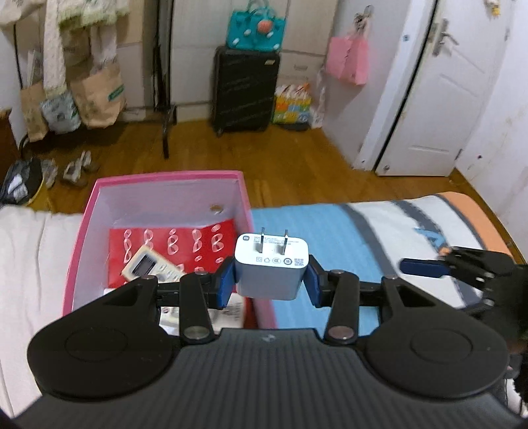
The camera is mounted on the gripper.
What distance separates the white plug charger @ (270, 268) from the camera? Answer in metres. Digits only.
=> 0.132
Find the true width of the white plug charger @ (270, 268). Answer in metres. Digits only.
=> 0.039
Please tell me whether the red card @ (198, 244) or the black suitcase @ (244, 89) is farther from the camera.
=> black suitcase
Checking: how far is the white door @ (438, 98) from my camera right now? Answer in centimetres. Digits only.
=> 107.5
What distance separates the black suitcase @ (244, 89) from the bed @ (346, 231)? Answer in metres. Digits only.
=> 1.133
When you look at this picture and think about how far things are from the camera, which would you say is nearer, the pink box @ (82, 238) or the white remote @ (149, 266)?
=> pink box
